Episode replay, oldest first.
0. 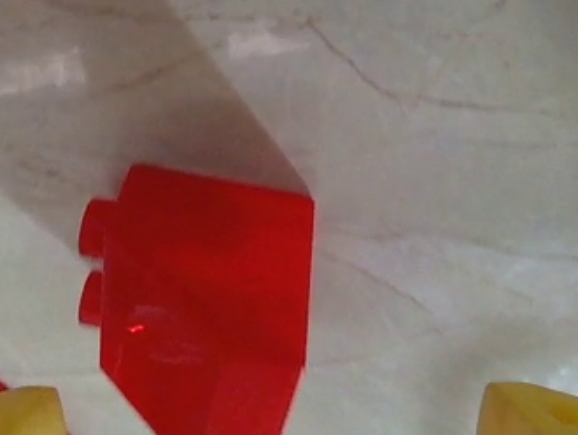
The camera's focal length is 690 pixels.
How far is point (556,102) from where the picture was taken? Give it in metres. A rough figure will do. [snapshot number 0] 0.09 metres
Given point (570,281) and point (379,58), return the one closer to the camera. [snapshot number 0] point (379,58)
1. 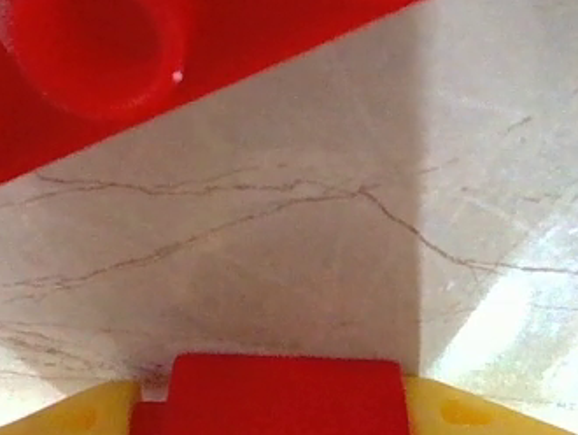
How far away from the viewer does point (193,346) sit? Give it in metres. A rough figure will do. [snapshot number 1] 0.09 metres
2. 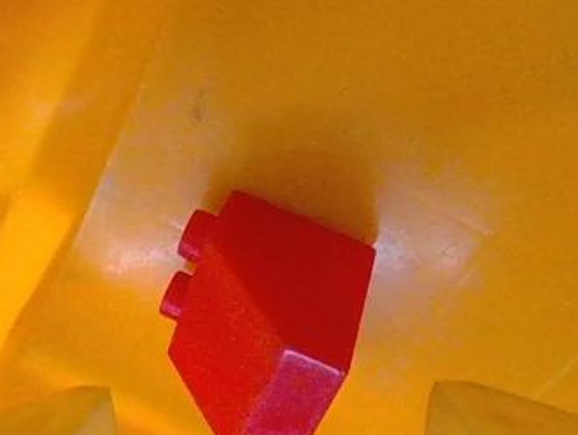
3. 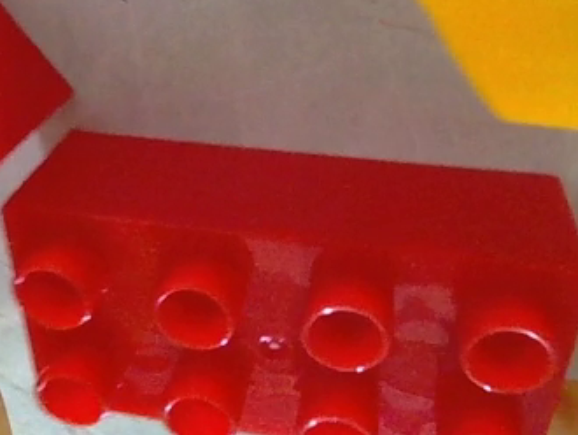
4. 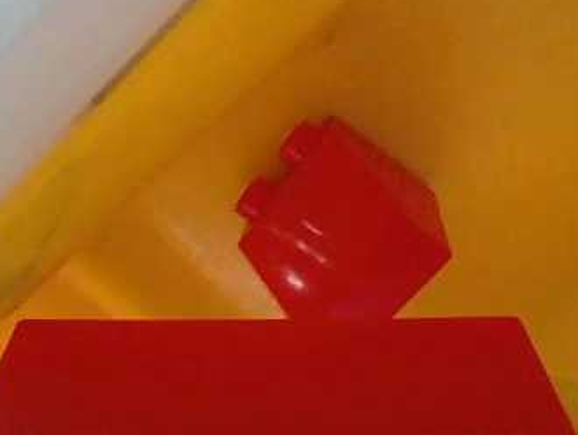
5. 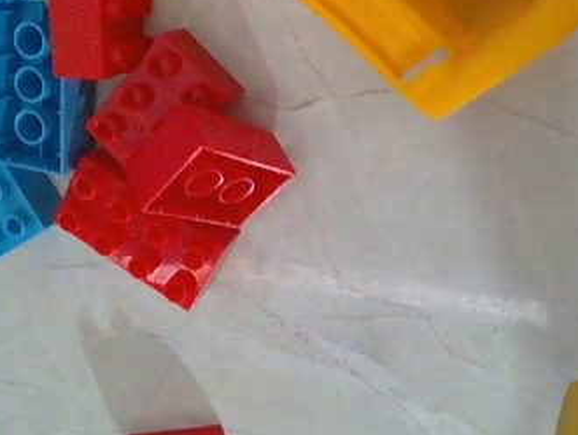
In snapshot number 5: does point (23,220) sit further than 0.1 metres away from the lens yes
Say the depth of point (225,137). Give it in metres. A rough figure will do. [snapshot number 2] 0.12 metres
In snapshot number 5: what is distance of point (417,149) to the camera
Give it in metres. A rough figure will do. 0.24 metres
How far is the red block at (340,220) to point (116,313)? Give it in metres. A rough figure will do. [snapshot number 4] 0.07 metres
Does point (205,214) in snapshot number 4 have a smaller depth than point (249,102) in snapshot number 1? no
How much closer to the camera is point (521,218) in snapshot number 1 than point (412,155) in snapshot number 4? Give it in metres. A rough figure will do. 0.08 metres
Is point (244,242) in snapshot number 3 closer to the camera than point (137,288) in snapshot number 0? yes
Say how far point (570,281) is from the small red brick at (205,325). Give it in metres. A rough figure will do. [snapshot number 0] 0.06 metres
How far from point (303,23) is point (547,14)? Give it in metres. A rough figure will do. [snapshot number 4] 0.09 metres
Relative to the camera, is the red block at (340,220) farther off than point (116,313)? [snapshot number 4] no
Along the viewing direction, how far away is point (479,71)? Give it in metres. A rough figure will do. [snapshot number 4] 0.14 metres
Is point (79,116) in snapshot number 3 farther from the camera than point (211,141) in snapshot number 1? yes
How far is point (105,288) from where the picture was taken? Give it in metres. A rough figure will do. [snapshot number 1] 0.08 metres
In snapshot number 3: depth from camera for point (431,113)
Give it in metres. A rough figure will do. 0.08 metres
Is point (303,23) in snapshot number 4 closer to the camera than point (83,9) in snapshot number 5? yes
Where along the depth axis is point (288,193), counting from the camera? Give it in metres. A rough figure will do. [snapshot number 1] 0.07 metres
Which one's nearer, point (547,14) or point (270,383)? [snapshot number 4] point (270,383)
